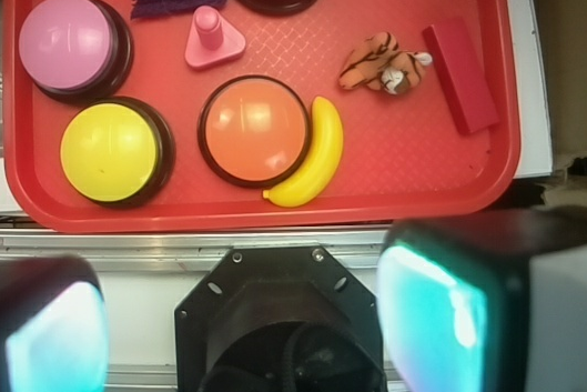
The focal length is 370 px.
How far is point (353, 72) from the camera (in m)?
0.276
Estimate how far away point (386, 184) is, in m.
0.293
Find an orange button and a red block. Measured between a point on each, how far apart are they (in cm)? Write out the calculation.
Orange button: pixel (255, 129), depth ≈ 25.8 cm
Red block: pixel (461, 76), depth ≈ 28.2 cm
Offset in the image plane ≈ 16.9 cm
Depth offset = 28.2 − 25.8 = 2.4 cm
Total distance = √(offset in the image plane² + depth offset²) = √(16.9² + 2.4²) = 17.1 cm
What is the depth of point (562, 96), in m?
0.295
